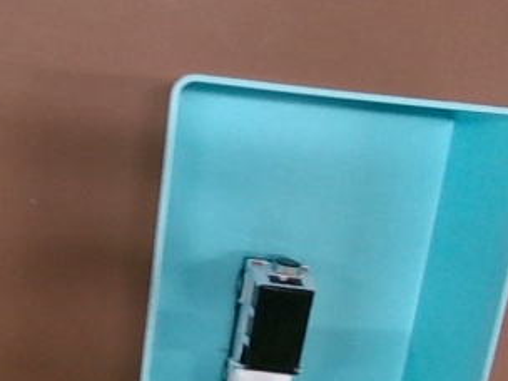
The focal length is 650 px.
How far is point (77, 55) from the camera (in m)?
0.49
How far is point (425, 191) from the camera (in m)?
0.52
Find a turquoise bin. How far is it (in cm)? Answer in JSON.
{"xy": [396, 194], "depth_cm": 52.2}
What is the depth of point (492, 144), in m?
0.46
